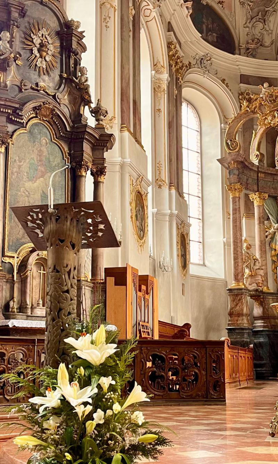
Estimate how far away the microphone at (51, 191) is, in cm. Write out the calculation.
Opposite edges: (66, 163), (49, 213)
Actual span across the line of sight ≈ 35.5 cm
Apparent span = sqrt((66 - 49)^2 + (213 - 163)^2) = 53 px
Focal length ≈ 600 px
Depth = focal length * actual span / apparent span = 600 * 35.5 / 53 = 401.9 cm
